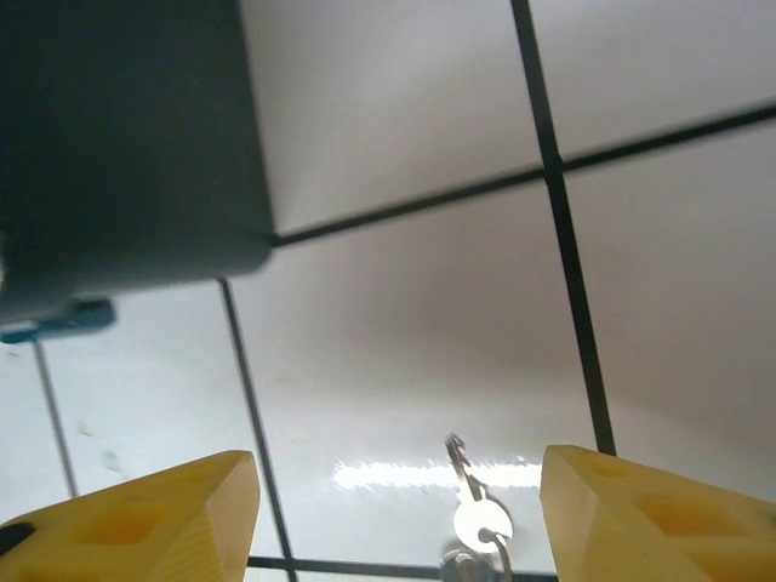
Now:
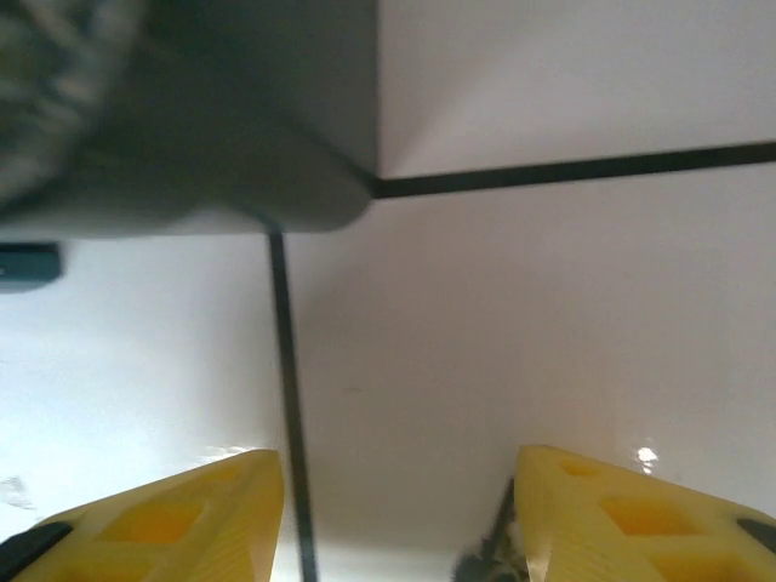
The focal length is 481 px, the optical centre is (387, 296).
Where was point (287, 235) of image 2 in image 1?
[229, 280]
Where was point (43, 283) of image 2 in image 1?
[103, 327]
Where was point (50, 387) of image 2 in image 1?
[119, 392]
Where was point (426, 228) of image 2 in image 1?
[308, 264]
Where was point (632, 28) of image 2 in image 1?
[415, 101]
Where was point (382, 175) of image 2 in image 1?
[277, 230]
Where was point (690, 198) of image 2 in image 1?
[476, 218]
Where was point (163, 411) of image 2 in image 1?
[179, 403]
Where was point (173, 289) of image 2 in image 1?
[174, 322]
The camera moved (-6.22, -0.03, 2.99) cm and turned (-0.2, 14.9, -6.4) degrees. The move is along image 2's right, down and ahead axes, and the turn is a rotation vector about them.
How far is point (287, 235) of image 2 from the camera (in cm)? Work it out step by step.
In image 1: (229, 280)
Lens distortion: small
Corrected for the turn = (229, 280) rotated by (0.2, -14.9, 6.4) degrees = (77, 249)
Disparity in x = 77 - 287 = -210 px
Pixels from centre = 77 - 387 = -310 px
Depth = (focal length * move right - pixels from centre * move ahead) / disparity = (481 * (-6.22) - (-310) * 2.99) / (-210) = (-2991.82 - (-926.9)) / (-210) = -2064.92 / (-210) = 9.8 cm
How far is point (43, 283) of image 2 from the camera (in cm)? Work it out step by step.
In image 1: (103, 327)
Lens distortion: small
Corrected for the turn = (103, 327) rotated by (0.2, -14.9, 6.4) degrees = (-104, 285)
Disparity in x = -104 - 43 = -147 px
Pixels from centre = -104 - 387 = -491 px
Depth = (focal length * move right - pixels from centre * move ahead) / disparity = (481 * (-6.22) - (-491) * 2.99) / (-147) = (-2991.82 - (-1468.09)) / (-147) = -1523.73 / (-147) = 10.4 cm
